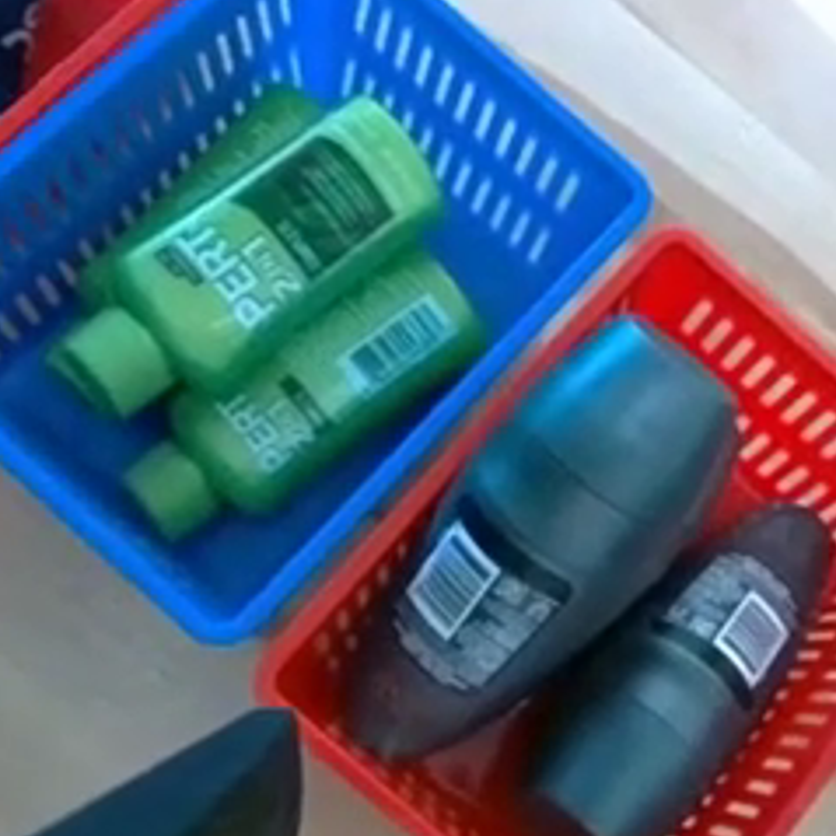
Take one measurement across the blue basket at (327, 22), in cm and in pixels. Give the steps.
Actual size ≈ 15.2 cm
Edge pixels: (32, 487), (462, 17)
Apparent size = √((462 − 32)² + (487 − 17)²) = 637 px
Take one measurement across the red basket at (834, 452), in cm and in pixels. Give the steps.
Actual size ≈ 11.2 cm
Edge pixels: (453, 449), (830, 773)
Apparent size = √((830 − 453)² + (773 − 449)²) = 497 px
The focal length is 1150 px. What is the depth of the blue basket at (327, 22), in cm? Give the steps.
Depth = focal length × actual size / apparent size = 1150 × 15.2 / 637 = 27.4 cm
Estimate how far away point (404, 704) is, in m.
0.260
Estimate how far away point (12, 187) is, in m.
0.253
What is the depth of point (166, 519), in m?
0.278
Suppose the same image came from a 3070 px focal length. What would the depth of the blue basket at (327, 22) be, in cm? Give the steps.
Depth = focal length × actual size / apparent size = 3070 × 15.2 / 637 = 73.3 cm
